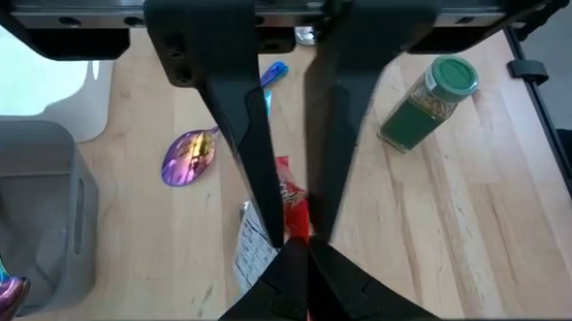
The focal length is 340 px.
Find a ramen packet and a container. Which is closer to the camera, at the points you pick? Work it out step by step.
Ramen packet: pixel (263, 253), depth ≈ 13.2 cm
Container: pixel (447, 83), depth ≈ 29.1 cm
Depths: 13.2 < 29.1
Answer: ramen packet
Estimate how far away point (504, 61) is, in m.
0.46
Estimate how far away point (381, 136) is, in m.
0.38
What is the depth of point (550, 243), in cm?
37.4
